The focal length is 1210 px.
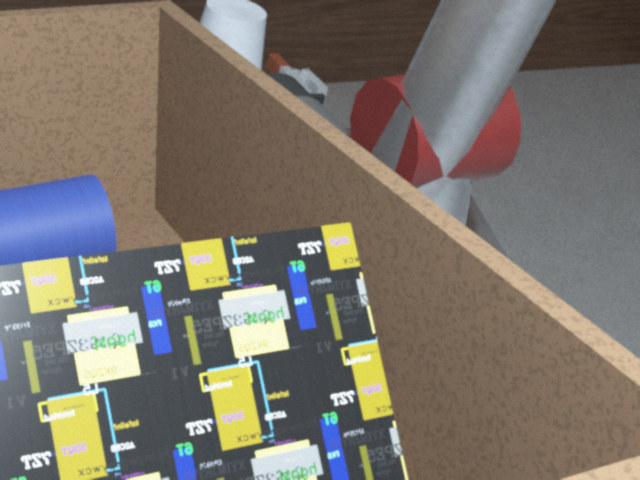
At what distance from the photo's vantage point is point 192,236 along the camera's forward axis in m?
0.914

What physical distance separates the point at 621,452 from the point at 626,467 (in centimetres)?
6.8

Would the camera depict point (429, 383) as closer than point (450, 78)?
Yes

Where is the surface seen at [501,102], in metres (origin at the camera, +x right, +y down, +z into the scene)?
(0.121, -0.092, 0.808)

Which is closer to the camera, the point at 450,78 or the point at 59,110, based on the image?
the point at 450,78

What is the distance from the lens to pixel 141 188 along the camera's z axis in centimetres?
96.5

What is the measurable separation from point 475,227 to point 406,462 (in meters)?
0.366

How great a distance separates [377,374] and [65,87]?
46.6 centimetres

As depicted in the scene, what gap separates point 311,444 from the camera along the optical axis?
0.498 metres

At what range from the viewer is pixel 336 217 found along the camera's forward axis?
2.307 ft

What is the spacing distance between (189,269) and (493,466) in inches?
7.86

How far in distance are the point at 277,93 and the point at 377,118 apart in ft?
0.263

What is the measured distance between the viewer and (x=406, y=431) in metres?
0.668

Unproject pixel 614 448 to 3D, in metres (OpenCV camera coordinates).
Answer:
(0.125, 0.088, 0.512)

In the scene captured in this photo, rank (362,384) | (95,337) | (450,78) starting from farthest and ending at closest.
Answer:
1. (450,78)
2. (362,384)
3. (95,337)

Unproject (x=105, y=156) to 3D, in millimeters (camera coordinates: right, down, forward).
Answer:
(-166, -65, 937)

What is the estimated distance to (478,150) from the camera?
80.0 centimetres

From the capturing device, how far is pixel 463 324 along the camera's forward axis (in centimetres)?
60.1

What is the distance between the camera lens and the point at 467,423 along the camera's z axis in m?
0.611

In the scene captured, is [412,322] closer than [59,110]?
Yes

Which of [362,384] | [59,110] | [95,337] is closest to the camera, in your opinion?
[95,337]

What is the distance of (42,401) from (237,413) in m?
0.079

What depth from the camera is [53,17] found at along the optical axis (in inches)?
34.19
